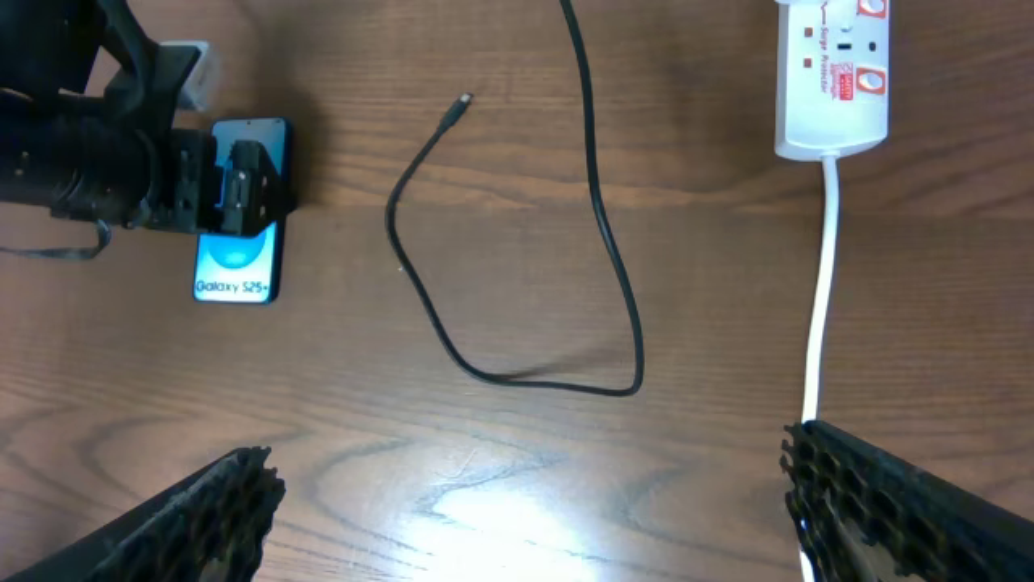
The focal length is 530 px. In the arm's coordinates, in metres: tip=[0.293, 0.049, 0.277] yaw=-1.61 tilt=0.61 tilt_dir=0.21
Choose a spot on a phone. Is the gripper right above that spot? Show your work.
Phone: pixel (238, 261)
Going straight down, the gripper lands at: (582, 402)
Error right in the image ≈ -0.274 m
Error up in the image ≈ 0.107 m
Image right, in the arm's axes = (cos(yaw), sin(yaw)) = (cos(-1.61), sin(-1.61)) = (-0.039, -0.999)
Image up, in the arm's axes = (-sin(yaw), cos(yaw)) = (0.999, -0.039)
Move = error right * image right + error up * image up = -0.274 * (-0.039, -0.999) + 0.107 * (0.999, -0.039) = (0.118, 0.270) m
New position = tip + move = (0.293, 0.049) + (0.118, 0.270) = (0.411, 0.319) m
Distance to move = sqrt(0.118^2 + 0.270^2) = 0.295 m
Lined up (within 0.02 m)? 0.295 >= 0.02, so no
